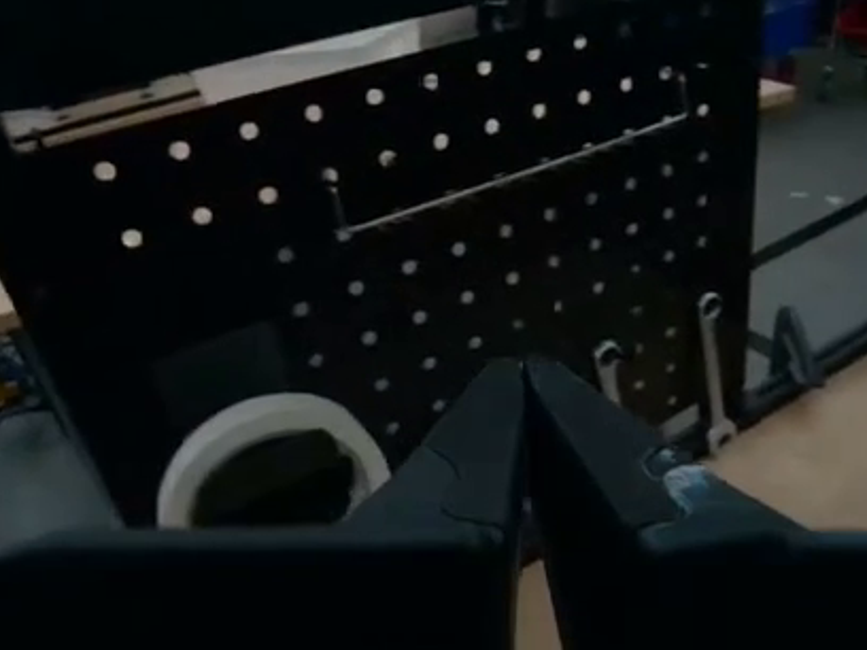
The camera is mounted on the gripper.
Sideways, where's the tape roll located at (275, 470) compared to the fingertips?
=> left by 8.6 centimetres
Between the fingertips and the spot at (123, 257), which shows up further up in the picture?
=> the spot at (123, 257)
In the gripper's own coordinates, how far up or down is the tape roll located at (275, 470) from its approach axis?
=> down by 11.7 centimetres
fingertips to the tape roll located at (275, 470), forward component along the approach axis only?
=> approx. 14.1 centimetres
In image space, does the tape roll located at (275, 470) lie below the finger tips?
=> yes
